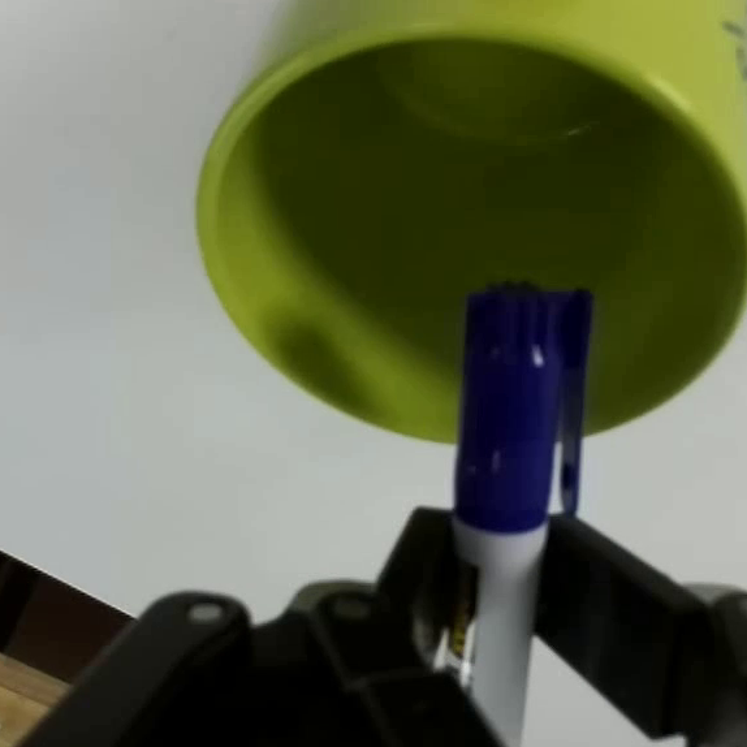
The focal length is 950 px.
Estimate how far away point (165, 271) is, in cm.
31.0
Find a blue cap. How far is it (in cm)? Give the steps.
Position in the image: (523, 325)
Edge pixels: (511, 531), (532, 286)
Span in pixels = sqrt((532 - 511)**2 + (531 - 286)**2) = 246 px
Real span ~ 3.8 cm
Depth = focal length * real span / span in pixels = 950 * 3.8 / 246 = 14.7 cm
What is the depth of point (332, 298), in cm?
18.8
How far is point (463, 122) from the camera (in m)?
0.229
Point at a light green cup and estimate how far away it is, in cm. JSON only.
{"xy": [483, 133], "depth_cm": 23.0}
